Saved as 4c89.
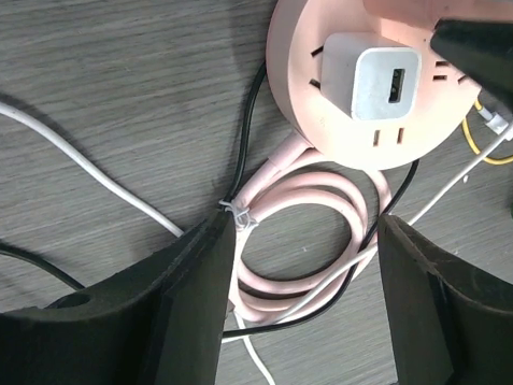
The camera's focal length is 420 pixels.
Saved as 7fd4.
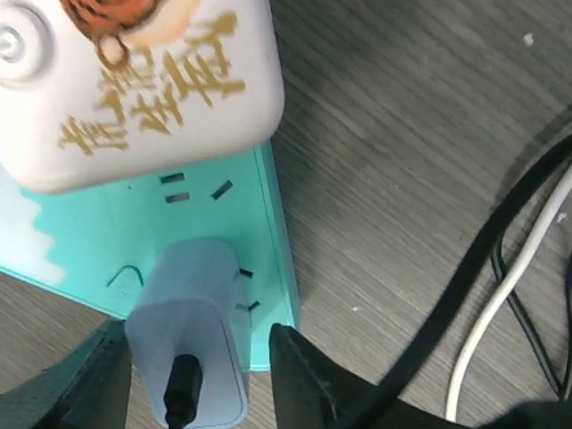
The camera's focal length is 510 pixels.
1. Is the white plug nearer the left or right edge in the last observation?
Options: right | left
left
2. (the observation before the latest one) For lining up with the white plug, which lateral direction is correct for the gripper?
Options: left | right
right
